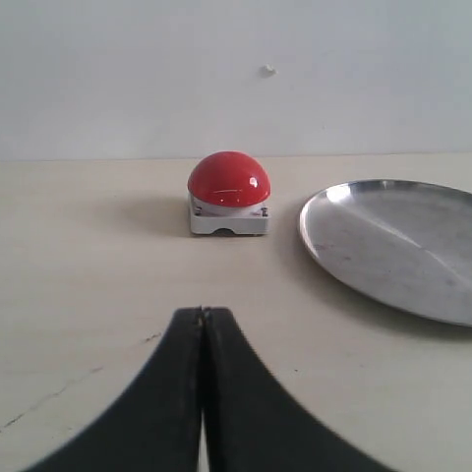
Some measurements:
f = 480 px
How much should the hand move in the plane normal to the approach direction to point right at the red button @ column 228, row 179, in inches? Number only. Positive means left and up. (-1.1, -2.9)
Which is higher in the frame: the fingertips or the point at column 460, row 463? the fingertips
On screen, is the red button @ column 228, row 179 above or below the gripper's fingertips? above
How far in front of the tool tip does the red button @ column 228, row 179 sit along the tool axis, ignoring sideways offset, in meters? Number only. 0.398
